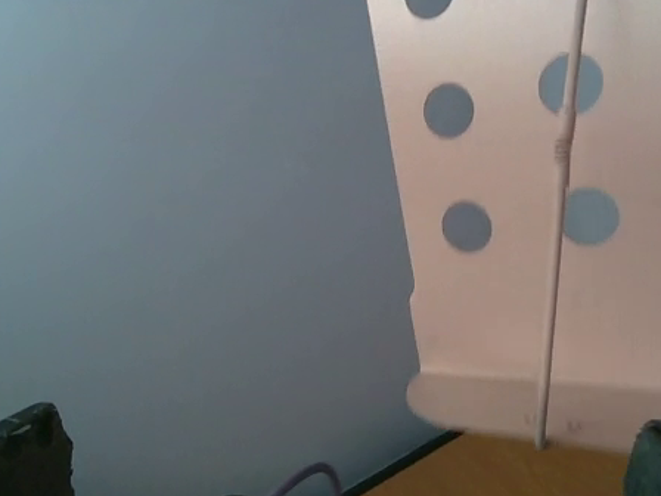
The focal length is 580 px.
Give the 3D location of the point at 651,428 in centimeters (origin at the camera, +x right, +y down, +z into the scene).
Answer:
(5.2, 2.9, 9.2)

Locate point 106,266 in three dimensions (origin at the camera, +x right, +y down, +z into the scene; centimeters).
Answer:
(-26.7, 2.2, 69.4)

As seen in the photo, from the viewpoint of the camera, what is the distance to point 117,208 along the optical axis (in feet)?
2.238

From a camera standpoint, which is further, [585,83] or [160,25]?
[160,25]

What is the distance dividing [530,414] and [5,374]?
665 mm

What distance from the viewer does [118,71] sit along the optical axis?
2.113 ft

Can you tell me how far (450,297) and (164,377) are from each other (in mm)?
603

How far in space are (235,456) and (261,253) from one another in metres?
0.293

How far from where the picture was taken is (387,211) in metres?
0.822

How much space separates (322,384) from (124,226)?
0.356 m

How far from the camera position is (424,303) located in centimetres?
23.6

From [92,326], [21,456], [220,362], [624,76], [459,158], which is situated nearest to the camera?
[21,456]

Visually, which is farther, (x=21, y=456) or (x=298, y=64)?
(x=298, y=64)

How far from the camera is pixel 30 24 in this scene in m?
0.596

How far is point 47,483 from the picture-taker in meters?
0.086

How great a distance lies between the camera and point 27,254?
0.656m

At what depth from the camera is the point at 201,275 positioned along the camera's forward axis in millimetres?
743

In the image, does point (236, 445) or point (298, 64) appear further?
point (236, 445)

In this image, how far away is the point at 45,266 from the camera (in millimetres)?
667

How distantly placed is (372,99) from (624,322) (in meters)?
0.612

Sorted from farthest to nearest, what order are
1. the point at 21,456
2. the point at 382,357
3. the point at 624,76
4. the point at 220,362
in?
the point at 382,357, the point at 220,362, the point at 624,76, the point at 21,456

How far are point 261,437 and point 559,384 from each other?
0.680 metres

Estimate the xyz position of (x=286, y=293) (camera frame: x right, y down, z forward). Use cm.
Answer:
(-5.9, 6.1, 79.2)
